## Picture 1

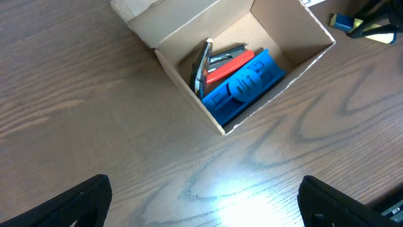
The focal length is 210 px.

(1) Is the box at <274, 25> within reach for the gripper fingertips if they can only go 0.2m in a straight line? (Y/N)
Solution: N.
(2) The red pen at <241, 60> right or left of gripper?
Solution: Right.
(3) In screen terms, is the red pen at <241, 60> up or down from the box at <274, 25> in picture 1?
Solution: Down.
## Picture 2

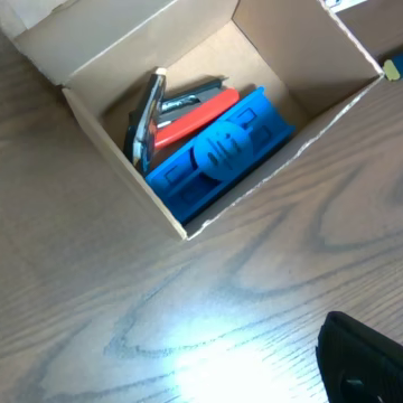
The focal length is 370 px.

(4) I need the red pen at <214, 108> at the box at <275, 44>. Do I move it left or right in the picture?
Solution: Right.
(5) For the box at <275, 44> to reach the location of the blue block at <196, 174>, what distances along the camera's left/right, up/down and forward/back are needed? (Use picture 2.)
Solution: Left: 0.075m, then down: 0.122m, then back: 0.009m.
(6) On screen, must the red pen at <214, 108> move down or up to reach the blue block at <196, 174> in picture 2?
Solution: Down.
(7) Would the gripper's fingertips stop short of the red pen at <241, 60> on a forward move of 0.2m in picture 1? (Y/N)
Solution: Y.
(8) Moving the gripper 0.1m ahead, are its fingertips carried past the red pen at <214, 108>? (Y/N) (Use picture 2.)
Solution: N.
